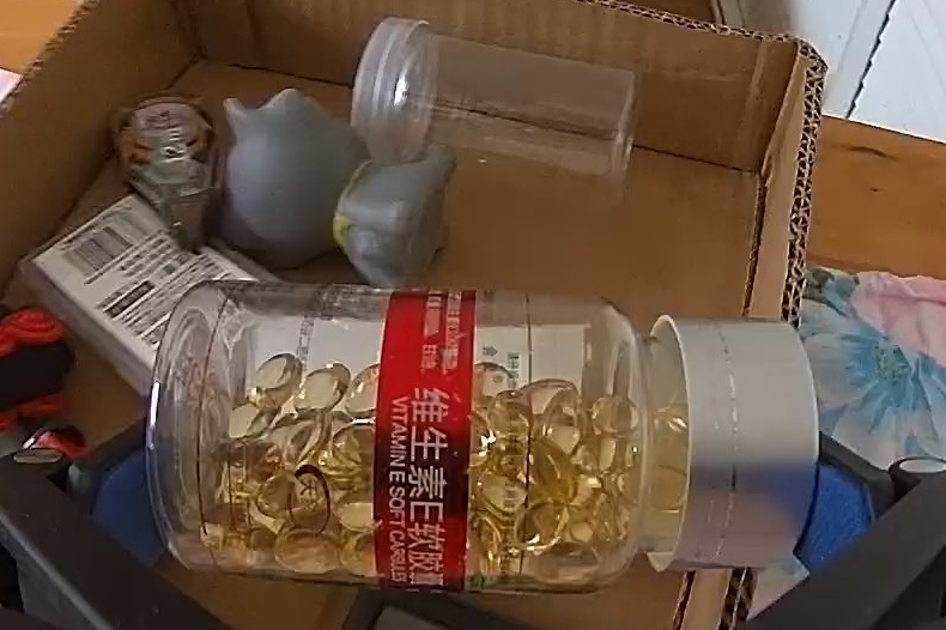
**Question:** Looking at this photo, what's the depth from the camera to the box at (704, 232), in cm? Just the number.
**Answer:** 30

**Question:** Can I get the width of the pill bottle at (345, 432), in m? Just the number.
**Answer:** 0.04

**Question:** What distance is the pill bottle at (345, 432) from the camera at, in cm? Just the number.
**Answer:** 10

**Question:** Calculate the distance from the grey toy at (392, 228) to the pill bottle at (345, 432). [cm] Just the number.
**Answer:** 15

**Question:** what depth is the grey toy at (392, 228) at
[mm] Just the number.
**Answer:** 254

